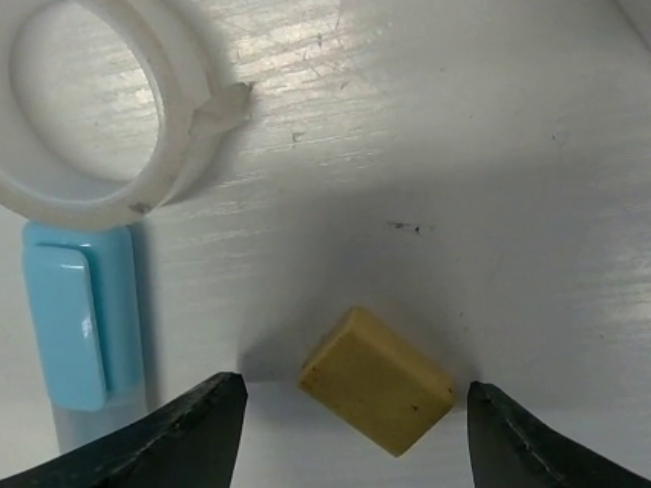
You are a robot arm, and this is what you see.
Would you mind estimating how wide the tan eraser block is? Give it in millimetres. About 33 millimeters.
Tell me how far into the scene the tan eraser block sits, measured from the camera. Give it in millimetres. About 139 millimeters.
